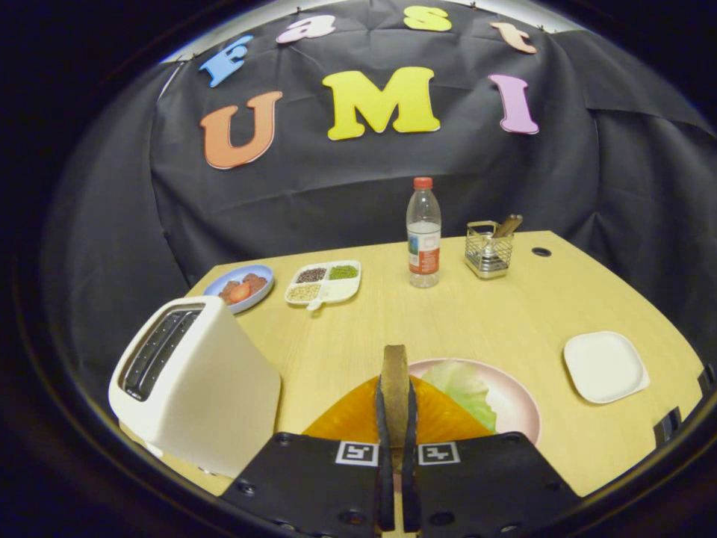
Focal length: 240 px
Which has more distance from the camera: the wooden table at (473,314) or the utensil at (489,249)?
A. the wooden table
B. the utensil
B.
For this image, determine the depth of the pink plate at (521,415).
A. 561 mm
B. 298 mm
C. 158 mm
C.
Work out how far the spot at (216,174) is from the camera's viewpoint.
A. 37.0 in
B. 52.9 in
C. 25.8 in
C.
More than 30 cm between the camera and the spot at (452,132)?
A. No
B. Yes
B.
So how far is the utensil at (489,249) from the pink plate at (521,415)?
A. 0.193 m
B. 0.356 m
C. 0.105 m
B.
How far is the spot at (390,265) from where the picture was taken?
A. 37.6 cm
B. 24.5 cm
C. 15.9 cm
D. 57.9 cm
D.
